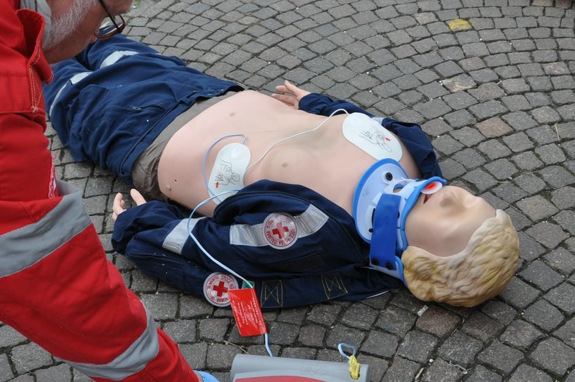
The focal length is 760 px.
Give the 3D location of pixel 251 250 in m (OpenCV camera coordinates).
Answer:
(-0.15, 0.25, 3.16)

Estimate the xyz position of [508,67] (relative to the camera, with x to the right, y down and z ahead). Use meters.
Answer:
(1.29, -0.72, 4.37)

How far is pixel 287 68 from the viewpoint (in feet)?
15.0

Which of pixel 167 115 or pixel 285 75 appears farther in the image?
pixel 285 75

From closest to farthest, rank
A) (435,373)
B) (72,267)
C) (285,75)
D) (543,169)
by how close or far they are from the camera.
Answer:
1. (72,267)
2. (435,373)
3. (543,169)
4. (285,75)

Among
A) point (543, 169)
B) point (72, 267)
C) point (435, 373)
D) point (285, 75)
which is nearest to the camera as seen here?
point (72, 267)

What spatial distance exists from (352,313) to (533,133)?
1.50 meters

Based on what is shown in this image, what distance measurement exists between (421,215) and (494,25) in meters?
2.14

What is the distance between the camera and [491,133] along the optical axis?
3.96 m

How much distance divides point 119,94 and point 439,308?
6.42 feet

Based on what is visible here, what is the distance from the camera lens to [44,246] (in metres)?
1.73

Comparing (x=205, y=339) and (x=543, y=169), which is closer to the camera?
(x=205, y=339)

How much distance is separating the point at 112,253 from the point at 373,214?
4.23 ft

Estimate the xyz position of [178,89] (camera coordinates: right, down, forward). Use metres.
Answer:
(-0.56, -0.52, 3.93)

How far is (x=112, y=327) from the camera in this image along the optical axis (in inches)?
75.9

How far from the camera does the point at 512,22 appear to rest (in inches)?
185

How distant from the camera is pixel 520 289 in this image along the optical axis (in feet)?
10.5

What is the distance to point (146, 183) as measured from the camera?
12.1 feet

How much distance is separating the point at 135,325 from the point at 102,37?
3.00 ft

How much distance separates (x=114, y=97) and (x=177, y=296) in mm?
1181

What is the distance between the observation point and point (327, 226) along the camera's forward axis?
3.09m

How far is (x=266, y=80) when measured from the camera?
450 centimetres
